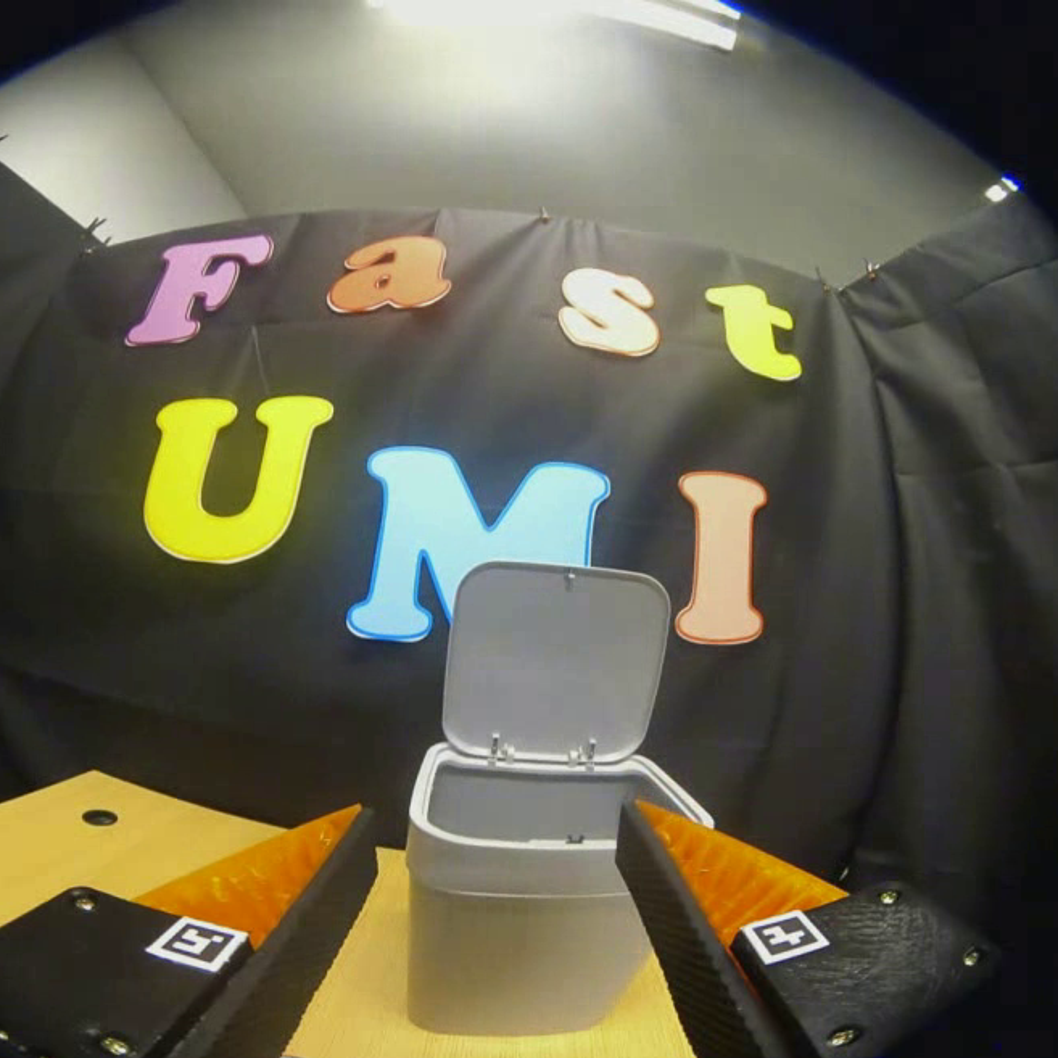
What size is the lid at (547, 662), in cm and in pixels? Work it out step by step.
Physical size ≈ 19.1 cm
Edge pixels: (447, 651), (659, 675)
Apparent size = √((659 − 447)² + (675 − 651)²) = 213 px
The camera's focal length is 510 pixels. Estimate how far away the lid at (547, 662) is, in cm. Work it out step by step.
Depth = focal length × physical size / apparent size = 510 × 19.1 / 213 = 45.7 cm
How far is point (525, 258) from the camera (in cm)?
76.8
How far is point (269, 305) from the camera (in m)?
0.709
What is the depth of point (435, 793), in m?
0.412
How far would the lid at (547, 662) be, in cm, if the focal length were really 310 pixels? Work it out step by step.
Depth = focal length × physical size / apparent size = 310 × 19.1 / 213 = 27.8 cm
